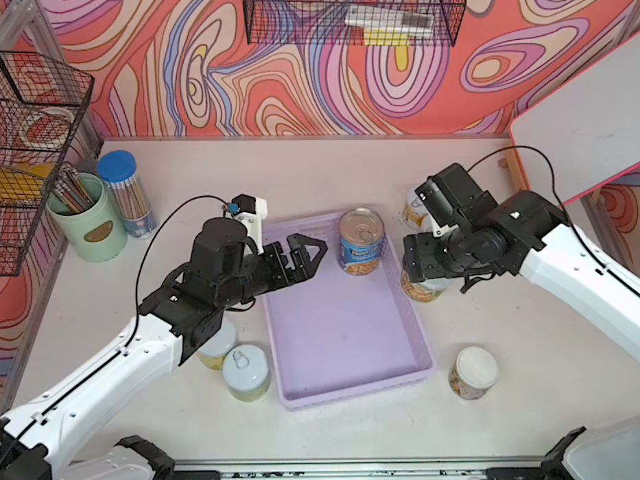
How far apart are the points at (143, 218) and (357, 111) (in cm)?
55.0
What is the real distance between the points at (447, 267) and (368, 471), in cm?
36.8
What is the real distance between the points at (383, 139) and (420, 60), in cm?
22.5
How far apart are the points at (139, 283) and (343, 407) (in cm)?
41.8
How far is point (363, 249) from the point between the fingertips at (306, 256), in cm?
15.1
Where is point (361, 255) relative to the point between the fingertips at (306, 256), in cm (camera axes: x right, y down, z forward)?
10.0, 1.6, 12.0
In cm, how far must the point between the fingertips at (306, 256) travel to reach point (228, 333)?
20.2
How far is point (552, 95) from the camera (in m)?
1.125
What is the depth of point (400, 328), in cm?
92.7
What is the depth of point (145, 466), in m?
0.632
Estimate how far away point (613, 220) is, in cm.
112.7
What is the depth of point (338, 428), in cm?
82.6
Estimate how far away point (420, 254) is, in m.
0.698
